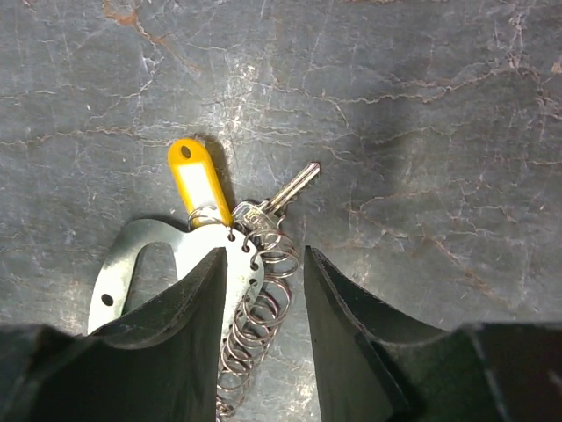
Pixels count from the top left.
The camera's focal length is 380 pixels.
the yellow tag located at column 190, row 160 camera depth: 166 millimeters.
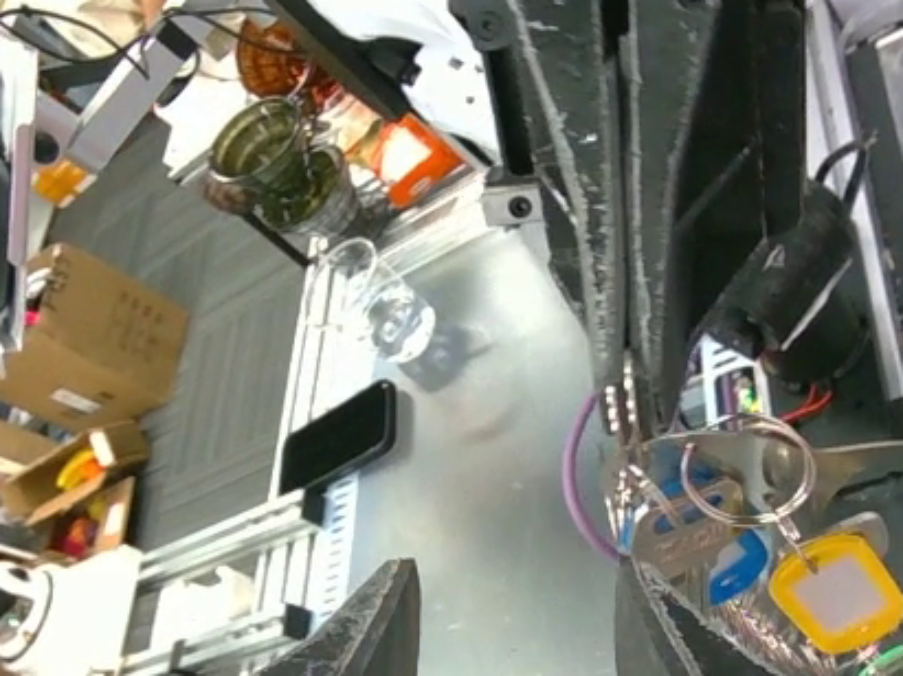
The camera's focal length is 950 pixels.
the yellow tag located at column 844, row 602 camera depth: 174 millimeters.
